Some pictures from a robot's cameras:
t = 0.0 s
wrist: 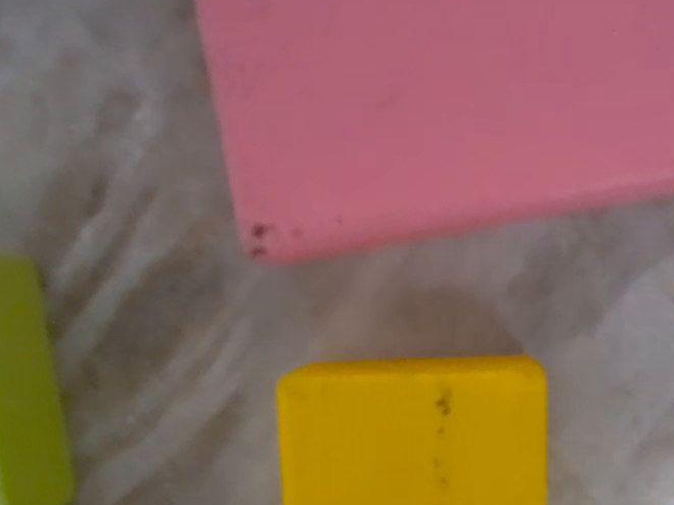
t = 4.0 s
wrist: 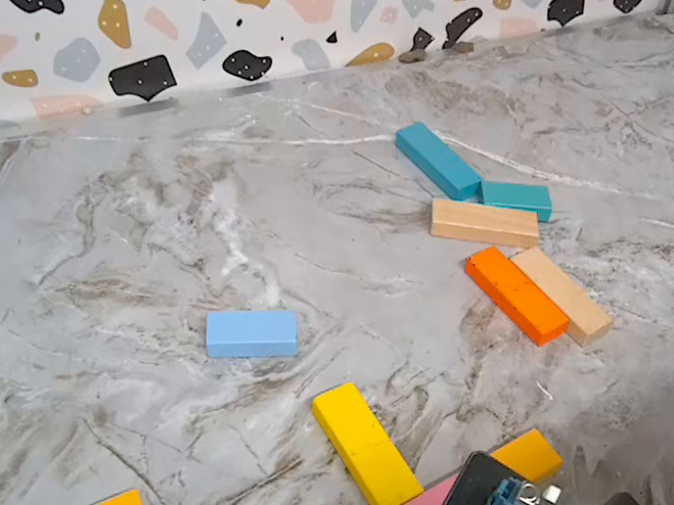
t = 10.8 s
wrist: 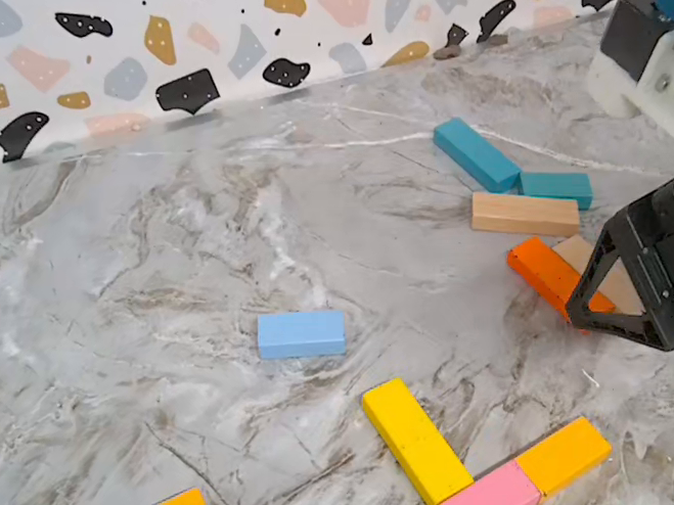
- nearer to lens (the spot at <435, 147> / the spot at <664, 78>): the spot at <664, 78>
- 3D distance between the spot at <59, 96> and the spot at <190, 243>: 7.3 inches
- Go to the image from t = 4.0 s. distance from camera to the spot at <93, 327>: 19.4 inches
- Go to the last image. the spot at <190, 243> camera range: 22.5 inches
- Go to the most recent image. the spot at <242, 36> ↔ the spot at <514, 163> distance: 10.7 inches
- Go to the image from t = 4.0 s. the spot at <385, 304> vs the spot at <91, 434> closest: the spot at <91, 434>
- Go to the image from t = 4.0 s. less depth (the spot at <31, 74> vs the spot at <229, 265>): the spot at <229, 265>
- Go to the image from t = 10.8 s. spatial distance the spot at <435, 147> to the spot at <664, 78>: 13.1 inches
